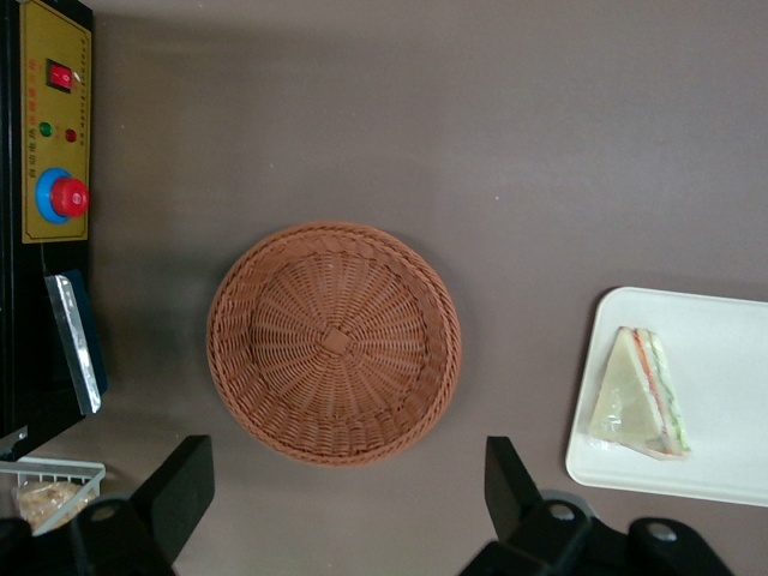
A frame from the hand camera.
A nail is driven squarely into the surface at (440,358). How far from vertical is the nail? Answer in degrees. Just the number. 61
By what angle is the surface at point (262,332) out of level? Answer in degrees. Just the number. 1
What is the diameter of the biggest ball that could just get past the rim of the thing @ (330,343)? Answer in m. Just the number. 0.27
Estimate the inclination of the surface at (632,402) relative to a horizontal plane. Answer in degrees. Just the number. 76
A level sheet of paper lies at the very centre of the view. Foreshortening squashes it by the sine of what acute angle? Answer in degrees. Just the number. 79
